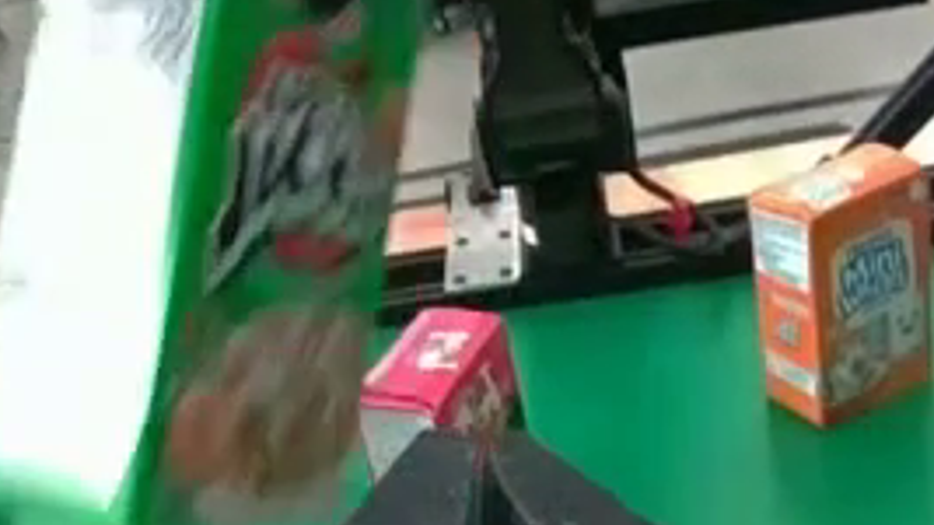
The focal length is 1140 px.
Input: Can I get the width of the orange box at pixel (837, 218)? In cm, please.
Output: Approximately 8.2 centimetres.
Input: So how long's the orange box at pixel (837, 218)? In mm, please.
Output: Approximately 130 millimetres.
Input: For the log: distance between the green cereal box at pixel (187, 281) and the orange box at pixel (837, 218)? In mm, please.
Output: Approximately 422 millimetres.
